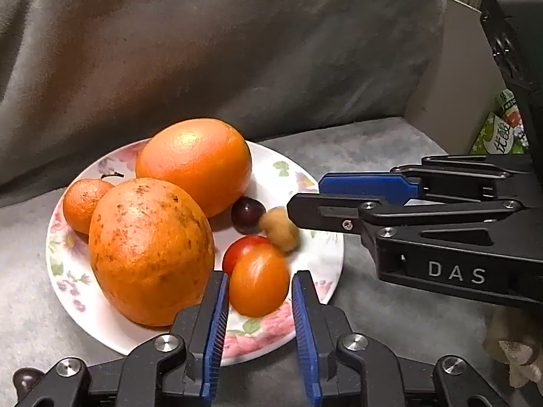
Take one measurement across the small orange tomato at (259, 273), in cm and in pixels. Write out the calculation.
Real size ≈ 3.7 cm
Endpoints: (259, 245), (259, 317)
Size in the image = 317 - 245 = 72 px
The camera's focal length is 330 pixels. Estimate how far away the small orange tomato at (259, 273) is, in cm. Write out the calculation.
Depth = focal length · real size / size in the image = 330 · 3.7 / 72 = 17.0 cm
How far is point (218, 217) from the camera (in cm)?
22.8
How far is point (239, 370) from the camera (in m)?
0.153
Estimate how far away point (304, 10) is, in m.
0.247
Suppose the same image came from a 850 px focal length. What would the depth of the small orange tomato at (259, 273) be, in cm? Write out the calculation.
Depth = focal length · real size / size in the image = 850 · 3.7 / 72 = 43.7 cm
